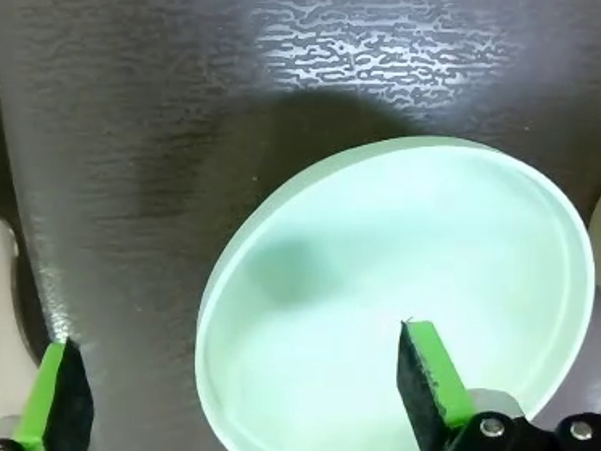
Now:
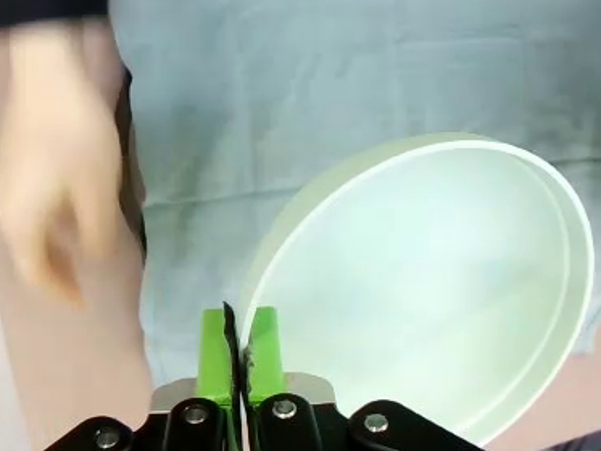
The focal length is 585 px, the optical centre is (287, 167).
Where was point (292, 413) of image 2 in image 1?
on the gripper
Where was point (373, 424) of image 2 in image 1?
on the gripper
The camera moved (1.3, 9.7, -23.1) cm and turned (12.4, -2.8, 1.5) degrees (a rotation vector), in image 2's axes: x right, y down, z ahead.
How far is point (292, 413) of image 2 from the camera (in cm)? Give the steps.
Match in image 1: it moves with the camera, so can't triangulate
Depth ≈ 10.4 cm
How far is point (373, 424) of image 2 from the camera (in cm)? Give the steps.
Match in image 1: it moves with the camera, so can't triangulate
Depth ≈ 10.0 cm
